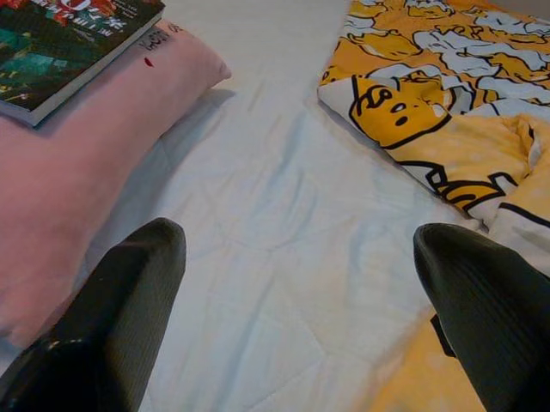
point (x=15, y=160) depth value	20.6 cm.
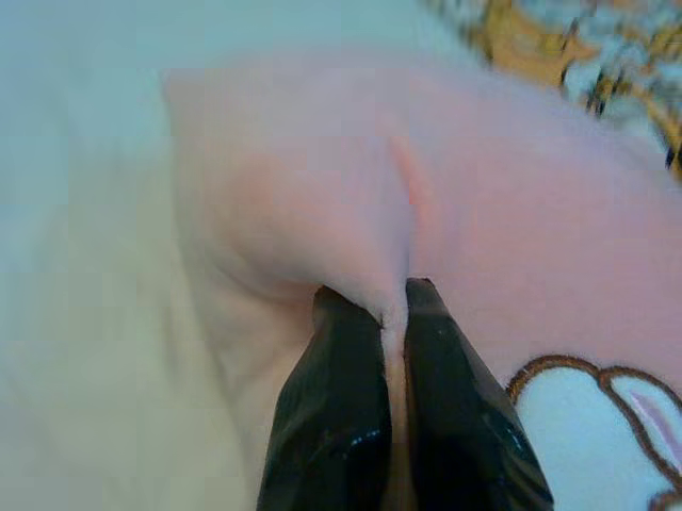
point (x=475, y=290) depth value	11.5 cm.
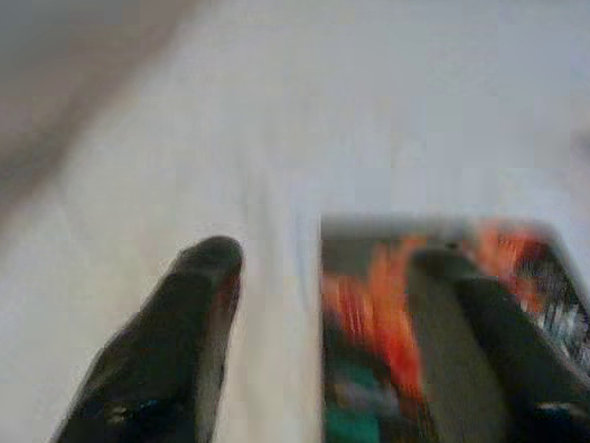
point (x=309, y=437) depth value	20.4 cm.
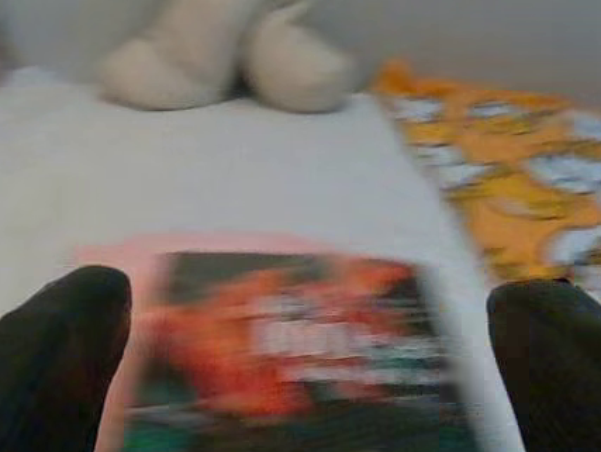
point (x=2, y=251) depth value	55.9 cm.
